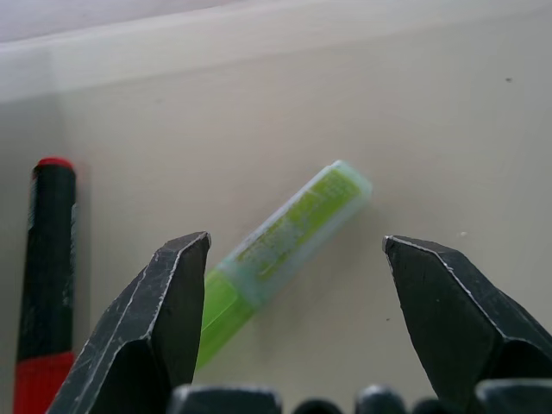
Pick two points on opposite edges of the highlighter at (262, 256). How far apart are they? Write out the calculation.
Physical span: about 2.4 cm
Endpoints: (245, 239), (287, 281)
Span in the image = sqrt((287 - 245)^2 + (281 - 239)^2) = 59 px
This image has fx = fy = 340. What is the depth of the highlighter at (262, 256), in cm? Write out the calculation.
Depth = focal length * physical span / span in the image = 340 * 2.4 / 59 = 13.8 cm
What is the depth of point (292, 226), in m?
0.140
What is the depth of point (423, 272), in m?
0.081
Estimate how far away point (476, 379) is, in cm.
6.3
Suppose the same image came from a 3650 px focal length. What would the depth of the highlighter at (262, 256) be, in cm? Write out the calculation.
Depth = focal length * physical span / span in the image = 3650 * 2.4 / 59 = 148.5 cm
